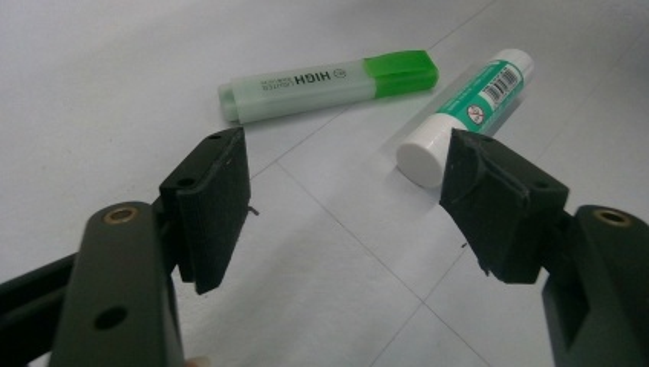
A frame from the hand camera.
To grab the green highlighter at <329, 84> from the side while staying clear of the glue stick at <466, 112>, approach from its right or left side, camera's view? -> left
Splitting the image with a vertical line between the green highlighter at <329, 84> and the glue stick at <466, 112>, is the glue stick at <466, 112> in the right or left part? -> right
